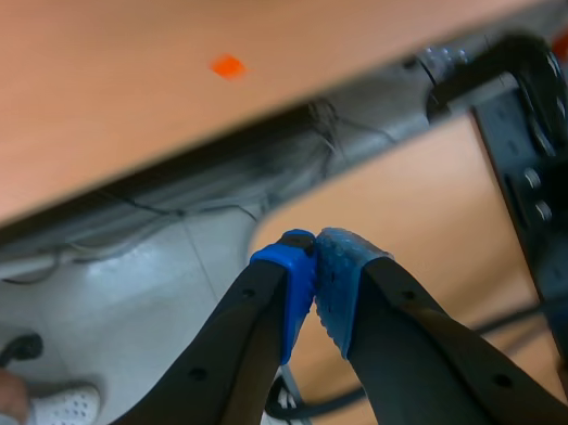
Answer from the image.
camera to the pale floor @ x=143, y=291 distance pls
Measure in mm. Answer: Roughly 1102 mm from the viewpoint.
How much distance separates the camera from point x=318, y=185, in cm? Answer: It's 38.5 cm away.
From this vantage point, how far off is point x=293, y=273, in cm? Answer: It's 10.9 cm away.
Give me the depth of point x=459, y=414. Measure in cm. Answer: 6.6 cm.
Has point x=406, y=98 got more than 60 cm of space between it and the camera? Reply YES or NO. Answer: YES
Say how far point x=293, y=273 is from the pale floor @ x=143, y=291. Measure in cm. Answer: roughly 107.6 cm
